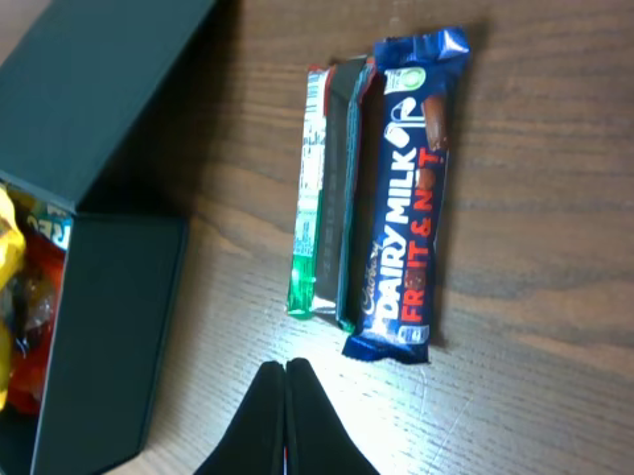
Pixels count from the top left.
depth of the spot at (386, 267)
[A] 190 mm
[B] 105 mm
A
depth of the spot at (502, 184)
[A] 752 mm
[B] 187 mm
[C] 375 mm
B
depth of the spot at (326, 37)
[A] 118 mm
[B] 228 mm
B
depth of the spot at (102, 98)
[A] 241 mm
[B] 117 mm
A
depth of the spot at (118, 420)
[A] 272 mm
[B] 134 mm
A
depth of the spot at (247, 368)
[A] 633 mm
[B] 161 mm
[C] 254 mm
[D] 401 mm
C
